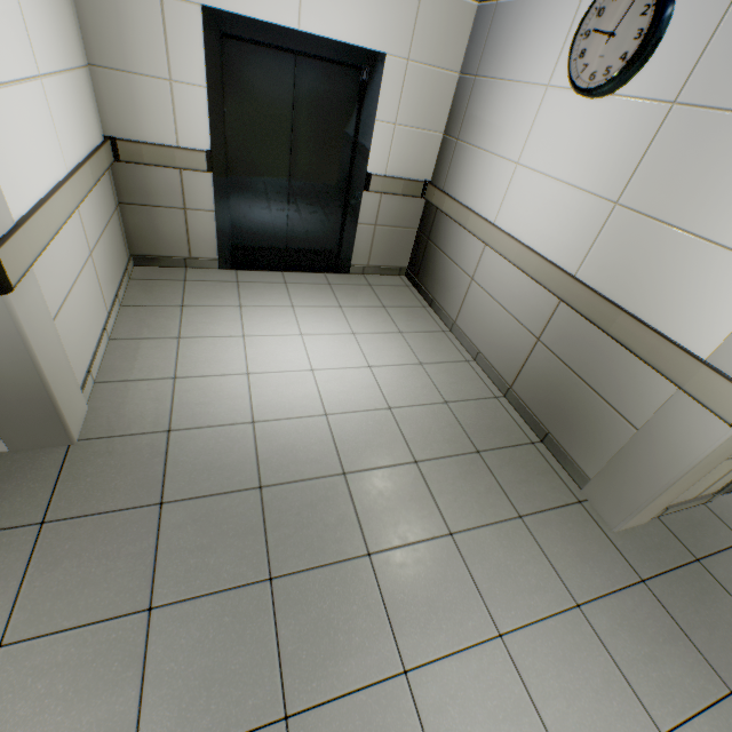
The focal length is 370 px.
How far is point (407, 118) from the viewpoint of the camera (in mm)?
3648

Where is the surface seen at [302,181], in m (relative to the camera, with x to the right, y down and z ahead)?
(-0.66, -1.93, 3.83)

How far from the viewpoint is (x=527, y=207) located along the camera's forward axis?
2.84 m

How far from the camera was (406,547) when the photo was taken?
1.98 m

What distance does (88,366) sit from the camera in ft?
7.96

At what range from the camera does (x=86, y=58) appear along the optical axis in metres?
2.72

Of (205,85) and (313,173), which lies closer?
(205,85)

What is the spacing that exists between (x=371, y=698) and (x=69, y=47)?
4.07 m

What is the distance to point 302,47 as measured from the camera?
120 inches

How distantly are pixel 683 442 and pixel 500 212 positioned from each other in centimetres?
215

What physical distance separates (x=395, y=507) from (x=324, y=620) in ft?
2.28

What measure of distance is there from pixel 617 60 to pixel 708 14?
1.32 feet

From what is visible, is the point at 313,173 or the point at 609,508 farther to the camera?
the point at 313,173

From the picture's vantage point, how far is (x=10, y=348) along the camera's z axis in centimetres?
165

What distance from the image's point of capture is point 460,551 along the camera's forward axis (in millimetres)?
2016

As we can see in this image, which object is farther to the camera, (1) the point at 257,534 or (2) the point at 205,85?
(2) the point at 205,85

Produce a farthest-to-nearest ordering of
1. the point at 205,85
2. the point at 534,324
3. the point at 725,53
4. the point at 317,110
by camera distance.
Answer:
the point at 317,110 → the point at 205,85 → the point at 534,324 → the point at 725,53

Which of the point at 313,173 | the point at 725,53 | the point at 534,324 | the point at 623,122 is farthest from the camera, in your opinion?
the point at 313,173

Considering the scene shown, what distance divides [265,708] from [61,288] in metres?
2.31

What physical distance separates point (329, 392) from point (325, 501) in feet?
2.99

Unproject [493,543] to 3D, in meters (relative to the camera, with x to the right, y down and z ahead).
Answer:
(0.73, 1.01, 2.09)

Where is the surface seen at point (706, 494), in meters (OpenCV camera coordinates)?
(2.38, 0.90, 2.56)

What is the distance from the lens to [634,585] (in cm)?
205
